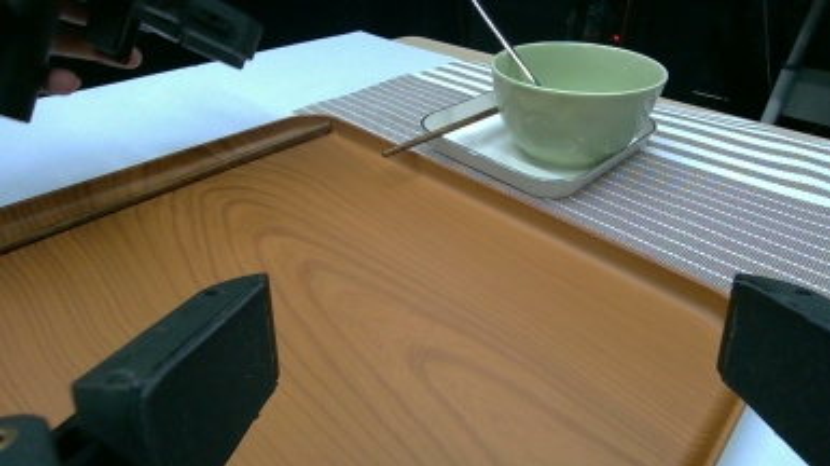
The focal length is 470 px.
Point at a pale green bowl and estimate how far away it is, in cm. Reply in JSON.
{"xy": [576, 117], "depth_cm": 30.0}
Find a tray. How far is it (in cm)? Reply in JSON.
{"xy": [503, 389], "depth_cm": 19.4}
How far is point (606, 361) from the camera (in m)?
0.205
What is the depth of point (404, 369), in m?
0.201
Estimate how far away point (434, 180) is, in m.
0.330
